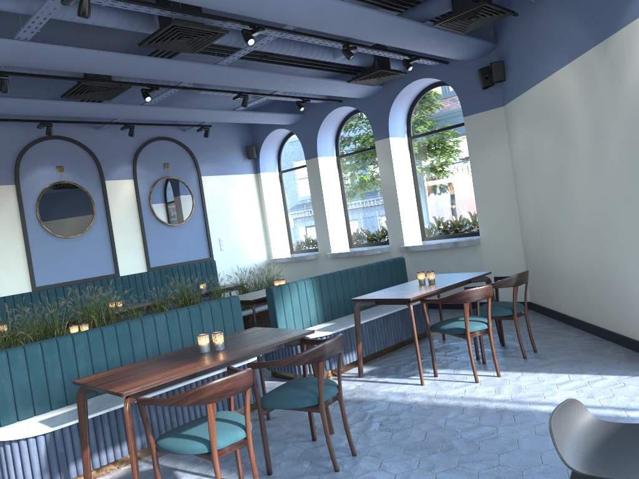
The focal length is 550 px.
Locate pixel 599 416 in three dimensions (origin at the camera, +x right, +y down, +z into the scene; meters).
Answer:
(1.81, 1.15, 3.58)

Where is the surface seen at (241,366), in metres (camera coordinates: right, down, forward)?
(-0.65, 1.06, 4.62)

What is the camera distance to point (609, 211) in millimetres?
4960

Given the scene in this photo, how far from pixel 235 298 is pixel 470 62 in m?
4.67

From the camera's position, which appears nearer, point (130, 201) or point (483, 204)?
point (483, 204)

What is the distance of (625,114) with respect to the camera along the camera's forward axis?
4490mm

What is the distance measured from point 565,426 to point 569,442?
52 mm

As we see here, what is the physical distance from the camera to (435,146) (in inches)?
337

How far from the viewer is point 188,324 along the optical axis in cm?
476

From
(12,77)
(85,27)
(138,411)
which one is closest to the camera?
(138,411)

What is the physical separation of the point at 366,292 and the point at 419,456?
3126 millimetres

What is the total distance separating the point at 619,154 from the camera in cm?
466

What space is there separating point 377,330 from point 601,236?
2.36 m

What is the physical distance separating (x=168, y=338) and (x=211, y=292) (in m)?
3.24

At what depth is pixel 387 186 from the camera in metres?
8.69

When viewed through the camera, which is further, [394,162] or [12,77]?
[394,162]

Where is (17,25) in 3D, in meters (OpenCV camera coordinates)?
(-3.02, -2.14, 5.52)

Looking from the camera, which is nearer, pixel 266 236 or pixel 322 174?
pixel 322 174

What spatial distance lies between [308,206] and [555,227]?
5.37 meters

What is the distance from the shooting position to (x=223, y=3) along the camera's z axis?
448 centimetres

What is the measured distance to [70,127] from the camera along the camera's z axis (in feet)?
27.7

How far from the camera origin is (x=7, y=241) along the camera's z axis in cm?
769

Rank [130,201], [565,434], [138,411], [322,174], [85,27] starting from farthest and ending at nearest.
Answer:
[322,174] > [130,201] > [85,27] > [138,411] > [565,434]
